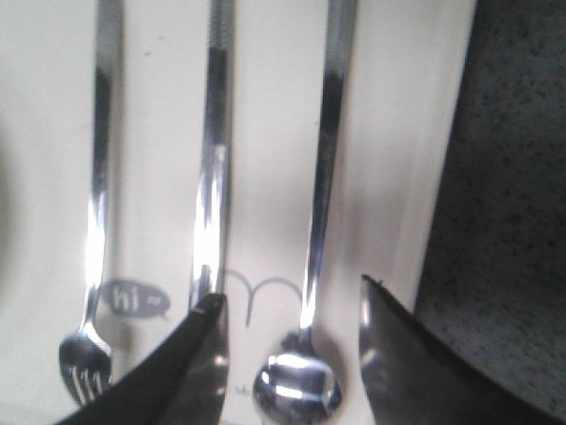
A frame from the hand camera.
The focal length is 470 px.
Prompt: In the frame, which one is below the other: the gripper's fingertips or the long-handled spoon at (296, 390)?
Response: In the frame, the long-handled spoon at (296, 390) is below the gripper's fingertips.

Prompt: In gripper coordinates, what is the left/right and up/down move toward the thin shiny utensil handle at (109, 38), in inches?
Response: To center the thin shiny utensil handle at (109, 38) on the tool axis, the gripper moves 2.8 in to the left and 2.5 in up.

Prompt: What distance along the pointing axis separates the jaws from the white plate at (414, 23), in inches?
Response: Approximately 2.9 in.

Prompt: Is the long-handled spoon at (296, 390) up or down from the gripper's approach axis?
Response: In the end effector's frame, pointing straight at the long-handled spoon at (296, 390) requires the gripper to move down.

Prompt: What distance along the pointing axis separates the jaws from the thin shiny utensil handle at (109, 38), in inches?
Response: Approximately 3.7 in.

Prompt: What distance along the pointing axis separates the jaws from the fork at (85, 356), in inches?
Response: Approximately 2.3 in.

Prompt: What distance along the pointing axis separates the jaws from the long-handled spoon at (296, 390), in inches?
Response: Approximately 1.8 in.

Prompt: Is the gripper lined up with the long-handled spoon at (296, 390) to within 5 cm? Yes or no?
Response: No

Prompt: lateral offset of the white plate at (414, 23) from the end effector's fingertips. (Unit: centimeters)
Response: Roughly 4.0 cm to the right for the white plate at (414, 23).

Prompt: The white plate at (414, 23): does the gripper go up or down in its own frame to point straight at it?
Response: In the end effector's frame, the vertical direction toward the white plate at (414, 23) is up.

